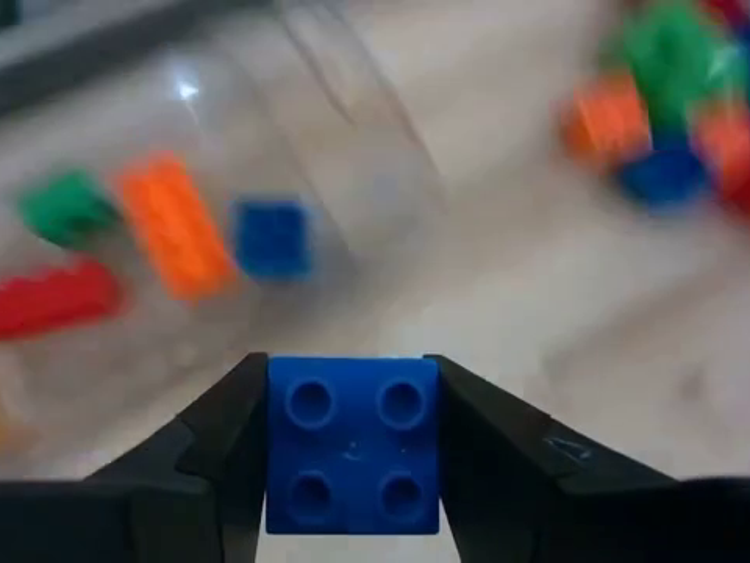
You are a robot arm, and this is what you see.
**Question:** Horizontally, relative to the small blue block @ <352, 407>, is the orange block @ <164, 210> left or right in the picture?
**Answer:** left

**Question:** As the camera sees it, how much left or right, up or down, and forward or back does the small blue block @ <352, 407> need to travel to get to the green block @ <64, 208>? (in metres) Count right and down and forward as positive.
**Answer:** -0.109, -0.053, 0.124

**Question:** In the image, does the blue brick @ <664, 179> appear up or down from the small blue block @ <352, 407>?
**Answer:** up

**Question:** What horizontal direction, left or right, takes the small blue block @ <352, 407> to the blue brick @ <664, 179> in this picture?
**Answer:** right

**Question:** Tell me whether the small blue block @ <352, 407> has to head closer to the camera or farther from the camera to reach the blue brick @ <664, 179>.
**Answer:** farther

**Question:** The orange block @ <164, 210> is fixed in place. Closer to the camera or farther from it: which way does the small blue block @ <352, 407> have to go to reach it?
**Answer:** farther

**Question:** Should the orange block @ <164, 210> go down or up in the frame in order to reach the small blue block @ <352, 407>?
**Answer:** down

